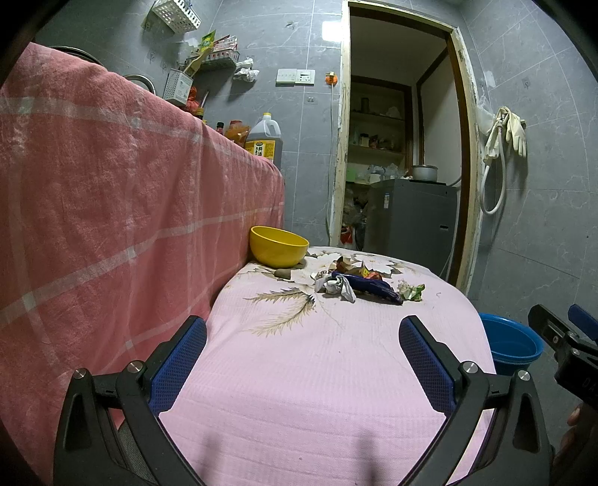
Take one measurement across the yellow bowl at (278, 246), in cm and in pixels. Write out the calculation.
Physical size ≈ 12.4 cm
Edges: (249, 240), (304, 257)
Apparent size = √((304 − 249)² + (257 − 240)²) = 58 px
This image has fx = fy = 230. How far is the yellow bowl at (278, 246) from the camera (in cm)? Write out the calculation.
Distance from the camera = focal length × physical size / apparent size = 230 × 12.4 / 58 = 49.2 cm
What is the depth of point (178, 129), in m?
0.18
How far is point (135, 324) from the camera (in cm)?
17.7
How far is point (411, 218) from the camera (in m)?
1.24
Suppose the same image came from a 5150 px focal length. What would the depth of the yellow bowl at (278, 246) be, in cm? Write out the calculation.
Distance from the camera = focal length × physical size / apparent size = 5150 × 12.4 / 58 = 1101.0 cm
